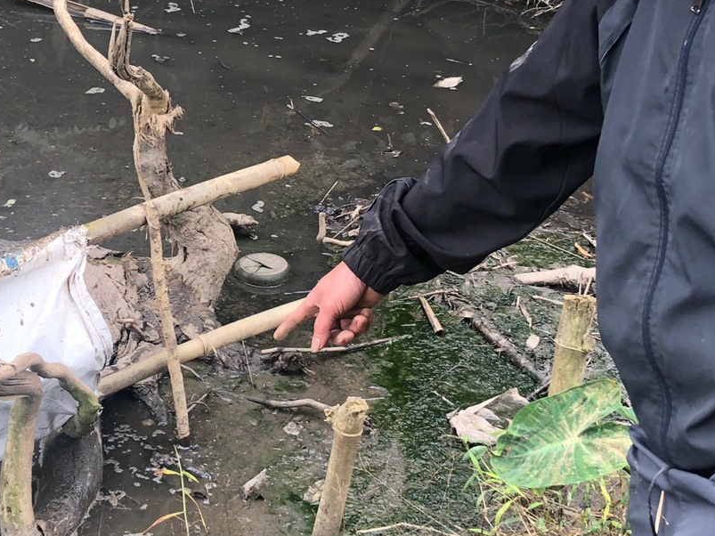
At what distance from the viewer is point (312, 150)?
17.7ft

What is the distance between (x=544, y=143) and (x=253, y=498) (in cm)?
171

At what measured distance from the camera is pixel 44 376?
115 inches

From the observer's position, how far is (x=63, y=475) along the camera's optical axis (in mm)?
3357

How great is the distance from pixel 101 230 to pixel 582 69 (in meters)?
1.55

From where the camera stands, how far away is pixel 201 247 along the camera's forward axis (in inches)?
158

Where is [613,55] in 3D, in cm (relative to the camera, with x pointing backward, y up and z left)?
(-195, 33, -39)

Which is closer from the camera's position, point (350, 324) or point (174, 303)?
point (350, 324)

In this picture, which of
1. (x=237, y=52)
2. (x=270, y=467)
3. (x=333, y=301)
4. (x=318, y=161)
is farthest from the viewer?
(x=237, y=52)

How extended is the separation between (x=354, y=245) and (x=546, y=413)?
564 millimetres

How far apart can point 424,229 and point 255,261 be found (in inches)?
89.4

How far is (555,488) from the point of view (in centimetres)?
319

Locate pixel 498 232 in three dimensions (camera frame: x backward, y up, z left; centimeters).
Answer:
(-226, 7, -25)

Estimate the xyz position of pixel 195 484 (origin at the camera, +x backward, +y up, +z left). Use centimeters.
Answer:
(-351, -62, 47)

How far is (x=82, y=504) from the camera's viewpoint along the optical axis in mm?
3268

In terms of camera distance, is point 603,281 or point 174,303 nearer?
point 603,281

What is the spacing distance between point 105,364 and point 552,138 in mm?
1694

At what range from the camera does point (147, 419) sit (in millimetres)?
3737

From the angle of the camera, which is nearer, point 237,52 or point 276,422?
point 276,422

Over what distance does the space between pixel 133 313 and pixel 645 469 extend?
2058 millimetres

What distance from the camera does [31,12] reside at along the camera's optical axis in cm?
664

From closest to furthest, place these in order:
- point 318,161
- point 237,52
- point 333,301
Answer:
point 333,301 → point 318,161 → point 237,52

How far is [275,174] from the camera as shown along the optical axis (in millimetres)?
3567
